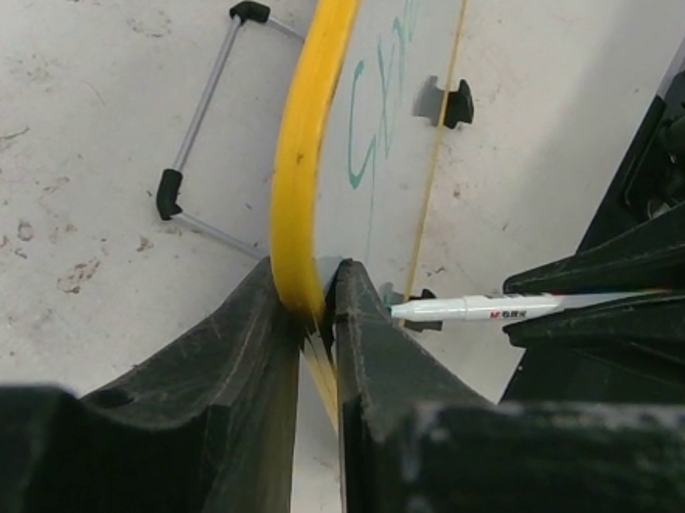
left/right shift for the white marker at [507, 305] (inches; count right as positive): 2.8
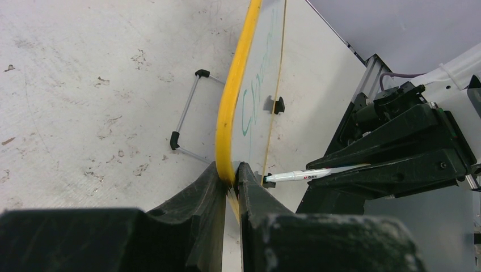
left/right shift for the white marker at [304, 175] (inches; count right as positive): 2.8
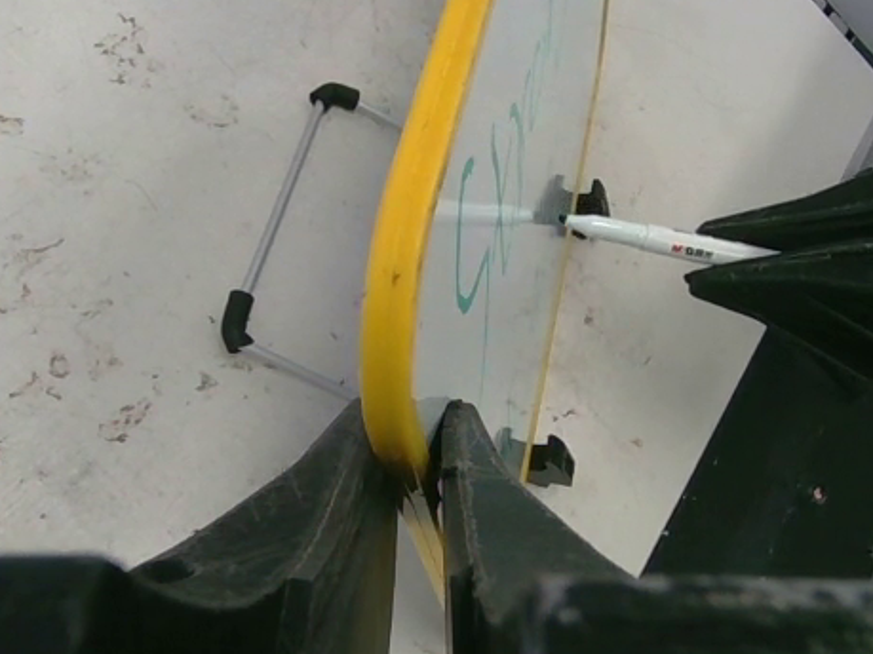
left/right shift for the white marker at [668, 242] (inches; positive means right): 3.3
